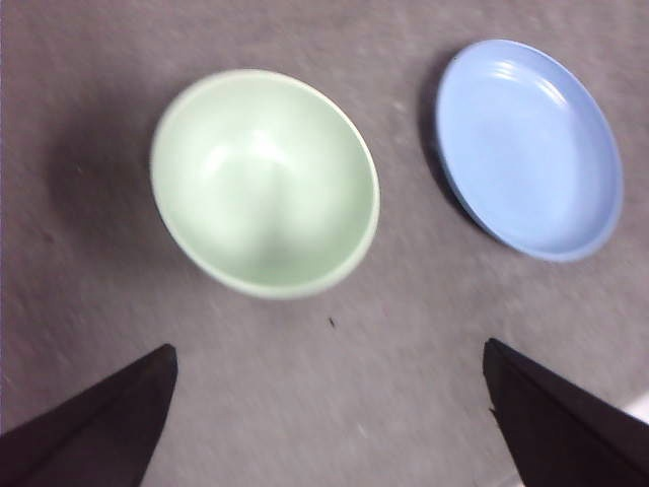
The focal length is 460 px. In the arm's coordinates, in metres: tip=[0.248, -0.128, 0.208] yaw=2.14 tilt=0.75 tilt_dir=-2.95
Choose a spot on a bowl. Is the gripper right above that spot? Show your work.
Bowl: pixel (266, 183)
Going straight down, the gripper lands at: (237, 383)
Offset right in the image ~ 0.008 m
Offset up in the image ~ 0.131 m
Image right, in the arm's axes = (cos(yaw), sin(yaw)) = (cos(2.14), sin(2.14)) = (-0.539, 0.842)
Image up, in the arm's axes = (-sin(yaw), cos(yaw)) = (-0.842, -0.539)
Move = offset right * image right + offset up * image up = 0.008 * (-0.539, 0.842) + 0.131 * (-0.842, -0.539) = (-0.115, -0.064) m
Goal = tip + move = (0.248, -0.128) + (-0.115, -0.064) = (0.133, -0.192) m
Length of the move = sqrt((-0.115)**2 + (-0.064)**2) = 0.132 m
Lined up (within 0.02 m)? 0.132 >= 0.02, so no
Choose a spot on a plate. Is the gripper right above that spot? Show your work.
Plate: pixel (529, 147)
Going straight down, the gripper lands at: (237, 383)
Offset right in the image ~ 0.254 m
Offset up in the image ~ 0.213 m
Image right, in the arm's axes = (cos(yaw), sin(yaw)) = (cos(2.14), sin(2.14)) = (-0.539, 0.842)
Image up, in the arm's axes = (-sin(yaw), cos(yaw)) = (-0.842, -0.539)
Move = offset right * image right + offset up * image up = 0.254 * (-0.539, 0.842) + 0.213 * (-0.842, -0.539) = (-0.316, 0.099) m
Goal = tip + move = (0.248, -0.128) + (-0.316, 0.099) = (-0.068, -0.029) m
Length of the move = sqrt((-0.316)**2 + 0.099**2) = 0.331 m
Lined up (within 0.02 m)? 0.331 >= 0.02, so no
